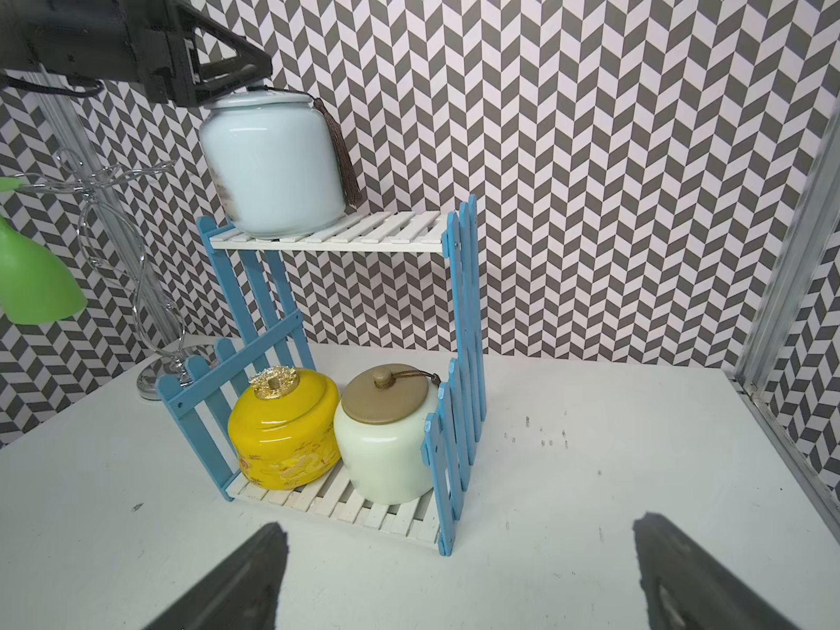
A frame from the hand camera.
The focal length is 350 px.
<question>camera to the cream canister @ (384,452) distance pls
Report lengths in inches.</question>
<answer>14.2 in</answer>
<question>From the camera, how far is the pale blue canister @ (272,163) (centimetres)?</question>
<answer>32.2 cm</answer>
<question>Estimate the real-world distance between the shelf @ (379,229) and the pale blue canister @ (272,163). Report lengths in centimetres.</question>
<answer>11.0 cm</answer>
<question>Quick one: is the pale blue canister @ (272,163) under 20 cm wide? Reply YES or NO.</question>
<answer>YES</answer>
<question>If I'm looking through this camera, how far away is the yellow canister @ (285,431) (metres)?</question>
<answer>0.387 m</answer>
